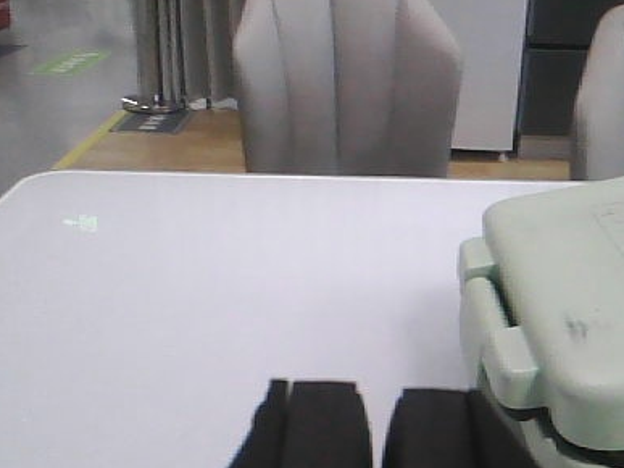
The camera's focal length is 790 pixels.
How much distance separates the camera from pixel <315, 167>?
1.791 meters.
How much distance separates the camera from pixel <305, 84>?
1.730 meters.
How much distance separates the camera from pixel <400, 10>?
1.721 meters.
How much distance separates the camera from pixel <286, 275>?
0.682 meters.
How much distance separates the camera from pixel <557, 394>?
0.367 meters.
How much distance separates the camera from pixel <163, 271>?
0.687 meters.
